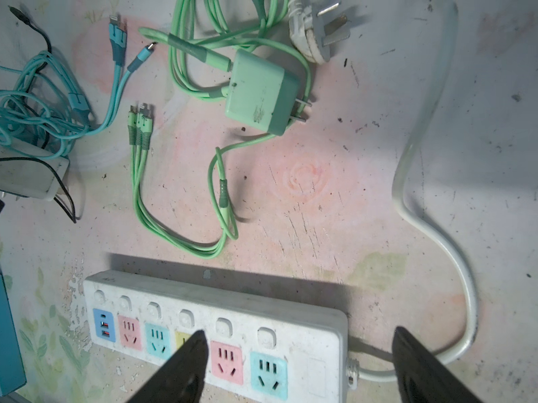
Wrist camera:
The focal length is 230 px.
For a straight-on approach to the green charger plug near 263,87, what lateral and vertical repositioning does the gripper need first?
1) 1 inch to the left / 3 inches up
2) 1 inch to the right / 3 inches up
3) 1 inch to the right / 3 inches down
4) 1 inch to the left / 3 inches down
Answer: 1
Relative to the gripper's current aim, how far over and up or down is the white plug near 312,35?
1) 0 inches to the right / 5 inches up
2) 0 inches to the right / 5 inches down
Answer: 1
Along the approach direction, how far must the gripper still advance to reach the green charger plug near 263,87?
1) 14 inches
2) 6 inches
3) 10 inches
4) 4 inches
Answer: 4
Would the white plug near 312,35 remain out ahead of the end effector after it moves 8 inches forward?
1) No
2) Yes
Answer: 1
